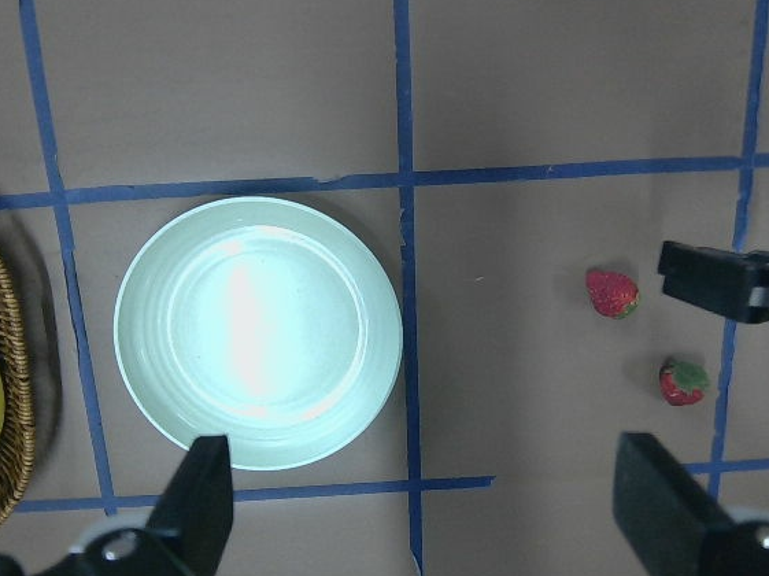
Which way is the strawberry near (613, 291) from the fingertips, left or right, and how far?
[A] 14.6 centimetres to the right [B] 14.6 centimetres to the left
[A]
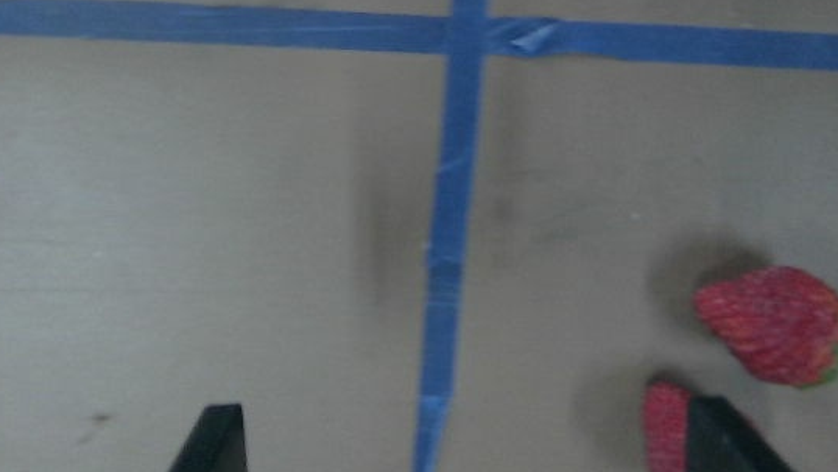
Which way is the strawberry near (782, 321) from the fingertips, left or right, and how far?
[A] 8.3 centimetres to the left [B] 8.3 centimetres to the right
[B]
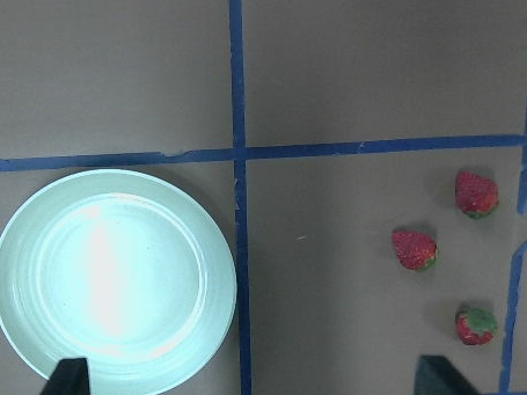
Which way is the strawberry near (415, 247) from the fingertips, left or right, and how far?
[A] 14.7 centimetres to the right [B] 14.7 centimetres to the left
[A]
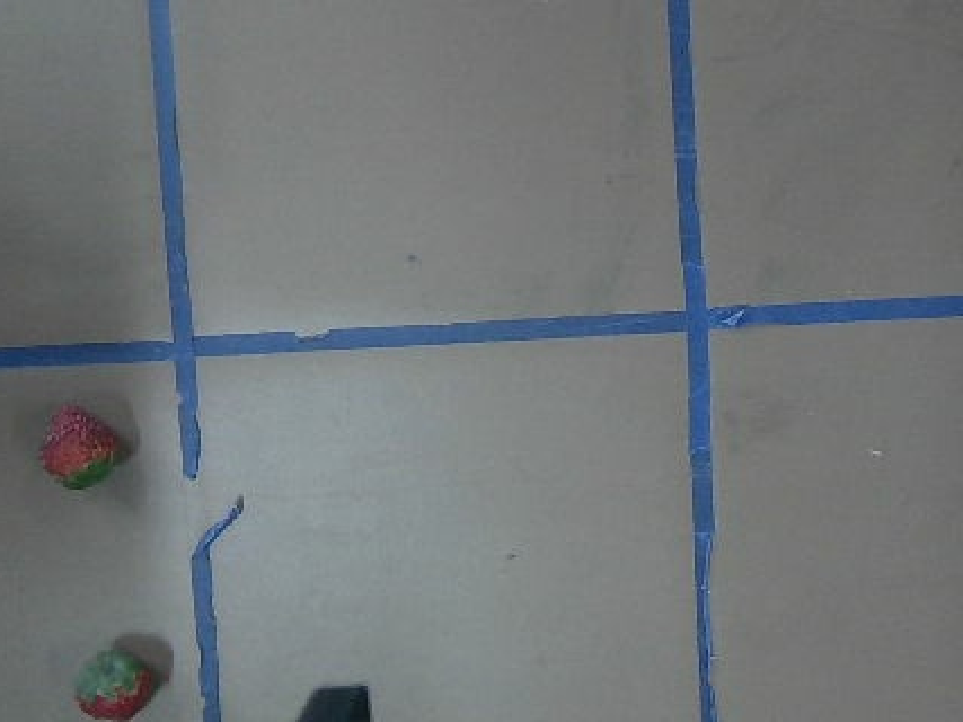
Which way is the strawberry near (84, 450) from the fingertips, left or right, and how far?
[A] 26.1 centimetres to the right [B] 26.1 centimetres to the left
[B]
